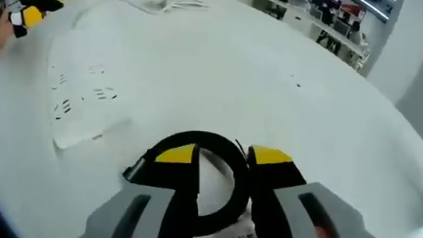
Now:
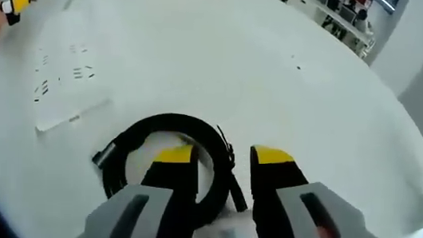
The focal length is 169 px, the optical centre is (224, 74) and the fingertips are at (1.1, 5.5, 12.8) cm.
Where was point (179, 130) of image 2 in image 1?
[201, 146]
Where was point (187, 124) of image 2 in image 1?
[208, 140]
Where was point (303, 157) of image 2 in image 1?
[310, 165]
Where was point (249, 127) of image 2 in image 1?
[260, 139]
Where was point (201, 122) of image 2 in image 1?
[222, 138]
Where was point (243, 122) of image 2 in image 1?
[255, 135]
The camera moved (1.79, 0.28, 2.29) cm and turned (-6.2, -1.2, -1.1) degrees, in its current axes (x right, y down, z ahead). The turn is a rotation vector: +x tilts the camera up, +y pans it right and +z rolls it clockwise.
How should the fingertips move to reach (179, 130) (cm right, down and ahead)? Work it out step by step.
In image 1: (201, 146)
Lens distortion: too large to triangulate
Estimated depth ≈ 13.5 cm
Right of the camera ≈ -3.9 cm
Down from the camera ≈ 4.8 cm
Offset = (right, down, depth) - fingertips = (-3.9, 4.8, 13.5) - (1.1, 5.5, 12.8) = (-5.0, -0.7, 0.7) cm
If I closed now, would that point be between the fingertips? maybe
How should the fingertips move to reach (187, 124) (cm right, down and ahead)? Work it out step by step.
In image 1: (208, 140)
Lens distortion: small
Without the rotation = (208, 140) rotated by (6.2, 1.2, 1.1) degrees = (211, 119)
Parallax in x = 211 - 187 = 24 px
Pixels from centre = 211 - 224 = -13 px
Depth = (focal length · move right - pixels from centre · move ahead) / parallax = (169 · 1.79 - (-13) · 2.29) / 24 = (302.51 - (-29.77)) / 24 = 332.28 / 24 = 13.8 cm
Right of the camera ≈ -3.2 cm
Down from the camera ≈ 4.4 cm
Offset = (right, down, depth) - fingertips = (-3.2, 4.4, 13.8) - (1.1, 5.5, 12.8) = (-4.3, -1.1, 1.0) cm
If I closed now, would that point be between the fingertips? maybe
